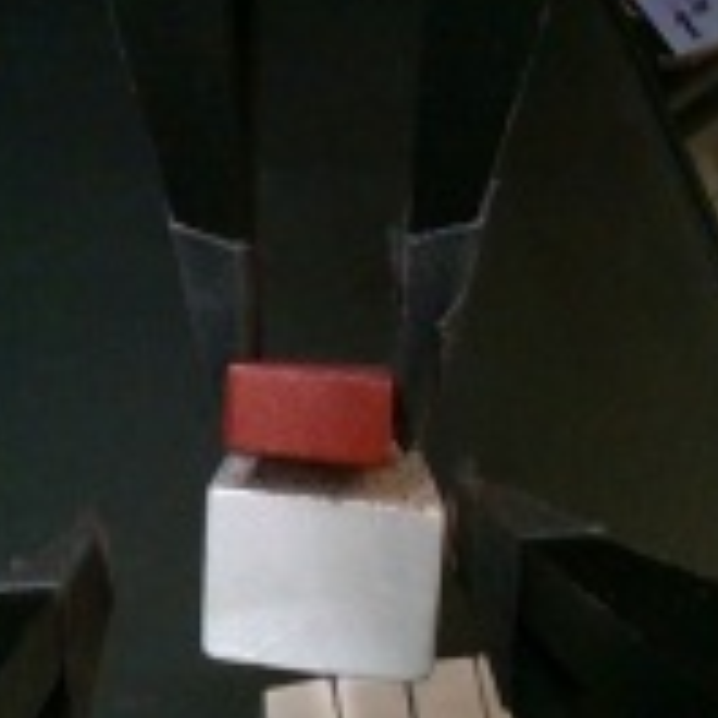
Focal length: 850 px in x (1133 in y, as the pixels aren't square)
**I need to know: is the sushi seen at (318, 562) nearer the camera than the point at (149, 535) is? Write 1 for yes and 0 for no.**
1

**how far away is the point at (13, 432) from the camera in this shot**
31.4 centimetres

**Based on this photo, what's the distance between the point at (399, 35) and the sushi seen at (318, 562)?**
38.7 centimetres

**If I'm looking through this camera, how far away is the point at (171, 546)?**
30.5 centimetres

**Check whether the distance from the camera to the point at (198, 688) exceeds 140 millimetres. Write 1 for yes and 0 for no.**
1

